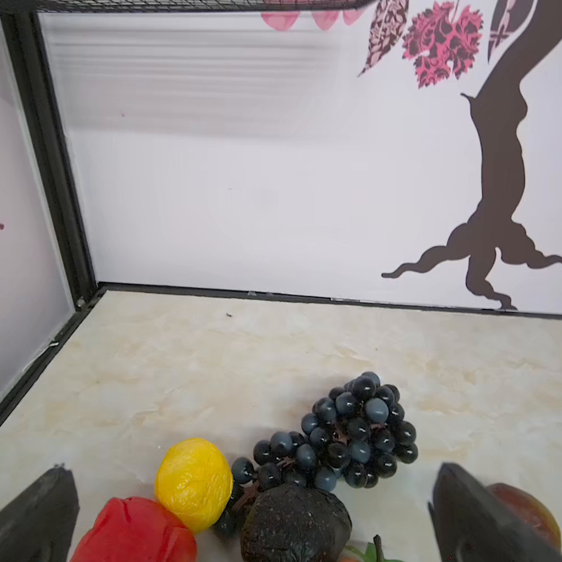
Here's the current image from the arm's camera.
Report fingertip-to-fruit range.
Around 6.5 in.

